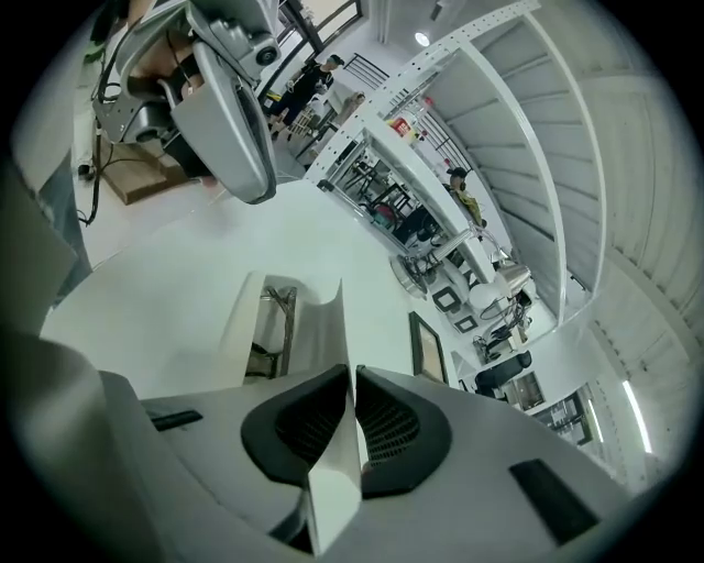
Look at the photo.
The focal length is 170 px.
(1) Find the depth of the spot at [468, 345]. [m]
Solution: around 1.196 m
(2) Find the depth of the spot at [314, 422]. [m]
Solution: around 0.064 m
(3) Find the depth of the spot at [267, 151]. [m]
Solution: around 0.087 m
(4) Find the depth of the spot at [212, 220]. [m]
Solution: around 0.151 m
